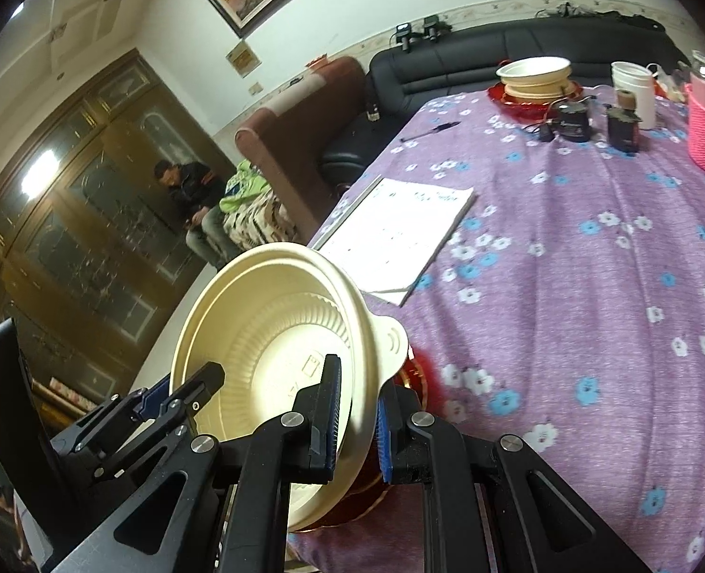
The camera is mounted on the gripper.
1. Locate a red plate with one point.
(x=419, y=372)
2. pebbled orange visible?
no
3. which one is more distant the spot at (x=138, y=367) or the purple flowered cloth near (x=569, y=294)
spot at (x=138, y=367)
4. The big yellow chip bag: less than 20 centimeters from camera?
no big yellow chip bag visible
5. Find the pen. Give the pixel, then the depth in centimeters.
(x=434, y=130), 50.7 centimeters
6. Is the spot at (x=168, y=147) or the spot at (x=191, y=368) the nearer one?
spot at (x=191, y=368)
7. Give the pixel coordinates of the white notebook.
(x=404, y=232)
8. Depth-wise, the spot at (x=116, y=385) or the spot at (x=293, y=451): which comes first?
spot at (x=293, y=451)
